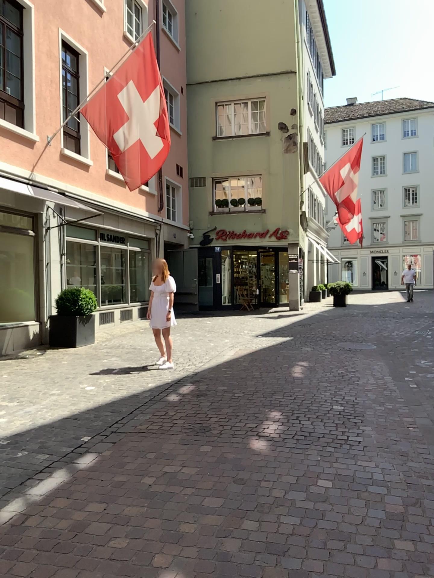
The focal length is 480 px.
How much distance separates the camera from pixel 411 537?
8.39 ft

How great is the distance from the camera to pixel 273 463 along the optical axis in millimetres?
3510

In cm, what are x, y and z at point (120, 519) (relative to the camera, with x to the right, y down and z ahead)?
(-56, 132, 276)

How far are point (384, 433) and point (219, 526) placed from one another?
206cm

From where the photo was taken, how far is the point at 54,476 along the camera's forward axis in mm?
3398

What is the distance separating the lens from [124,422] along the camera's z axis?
462 cm

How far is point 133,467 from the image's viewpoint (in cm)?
352

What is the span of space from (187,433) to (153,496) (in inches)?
45.6

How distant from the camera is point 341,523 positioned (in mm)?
2680

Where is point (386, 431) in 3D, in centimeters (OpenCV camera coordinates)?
(146, 125, 421)

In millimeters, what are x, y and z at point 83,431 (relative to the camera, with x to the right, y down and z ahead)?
(-1221, 1311, 4406)

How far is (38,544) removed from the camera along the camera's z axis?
251 centimetres

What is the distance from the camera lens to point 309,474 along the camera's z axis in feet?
10.9

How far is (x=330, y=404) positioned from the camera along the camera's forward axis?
4.91 m
